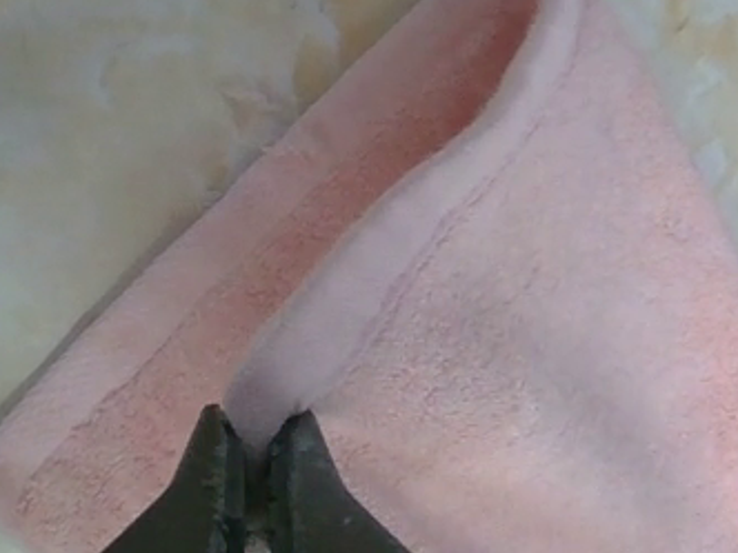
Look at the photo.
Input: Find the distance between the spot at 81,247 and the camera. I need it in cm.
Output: 20.3
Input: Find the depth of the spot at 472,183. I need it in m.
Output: 0.208
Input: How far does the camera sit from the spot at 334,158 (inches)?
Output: 8.6
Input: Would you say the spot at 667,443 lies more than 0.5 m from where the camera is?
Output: no
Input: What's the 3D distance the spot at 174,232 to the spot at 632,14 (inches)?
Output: 5.0
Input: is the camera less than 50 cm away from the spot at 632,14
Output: yes
